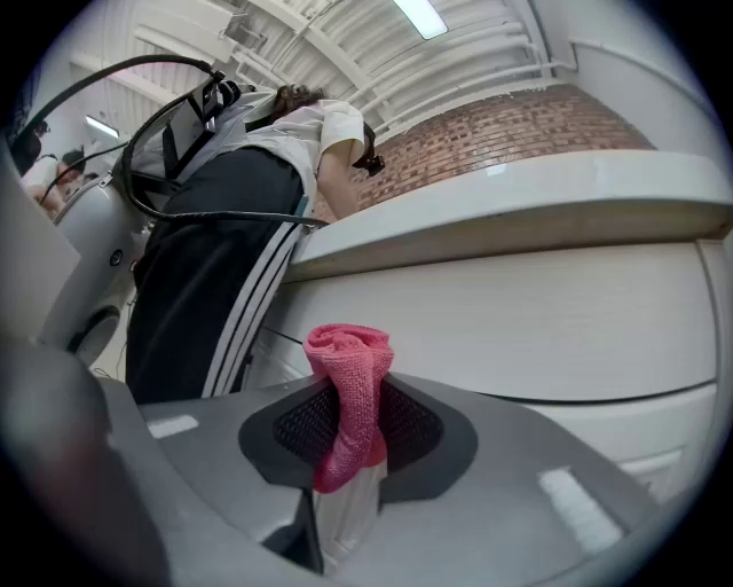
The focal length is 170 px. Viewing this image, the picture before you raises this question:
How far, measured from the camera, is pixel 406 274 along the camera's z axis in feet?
0.500

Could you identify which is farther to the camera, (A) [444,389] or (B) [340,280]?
(B) [340,280]

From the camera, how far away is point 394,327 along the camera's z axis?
0.141 m

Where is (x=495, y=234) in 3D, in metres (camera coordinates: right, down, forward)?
(0.081, -0.035, 0.092)

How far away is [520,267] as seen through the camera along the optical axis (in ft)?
0.307

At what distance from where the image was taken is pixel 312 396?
0.074 m

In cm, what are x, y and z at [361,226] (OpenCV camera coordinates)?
(-0.5, -5.7, 15.2)

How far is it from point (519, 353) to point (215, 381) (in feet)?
0.874

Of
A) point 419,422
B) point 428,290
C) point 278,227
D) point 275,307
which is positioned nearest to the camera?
point 419,422

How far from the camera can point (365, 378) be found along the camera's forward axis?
89mm

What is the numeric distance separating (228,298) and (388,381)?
0.574ft

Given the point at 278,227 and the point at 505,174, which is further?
the point at 278,227

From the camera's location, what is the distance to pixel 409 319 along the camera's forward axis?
135 millimetres

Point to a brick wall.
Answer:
(504, 133)

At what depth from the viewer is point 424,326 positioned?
125 millimetres

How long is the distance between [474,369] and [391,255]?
10.7 cm

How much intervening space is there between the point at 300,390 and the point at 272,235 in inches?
6.80

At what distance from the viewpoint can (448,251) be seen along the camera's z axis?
122 mm
